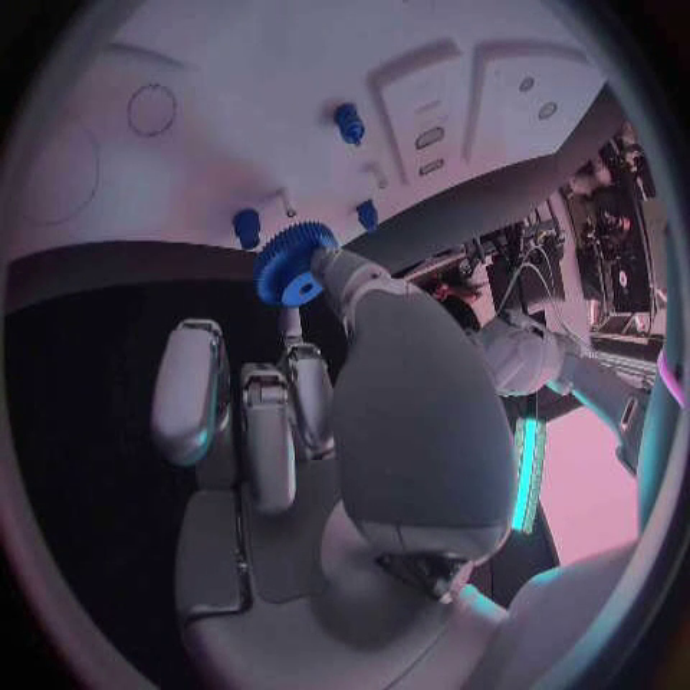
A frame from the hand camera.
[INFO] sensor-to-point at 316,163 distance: 12 centimeters
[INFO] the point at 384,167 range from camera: 14 centimeters
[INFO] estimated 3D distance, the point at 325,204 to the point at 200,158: 12 centimeters
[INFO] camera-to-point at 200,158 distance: 7 centimeters
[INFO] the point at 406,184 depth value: 17 centimeters
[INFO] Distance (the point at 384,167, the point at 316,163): 6 centimeters
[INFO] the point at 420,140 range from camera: 11 centimeters
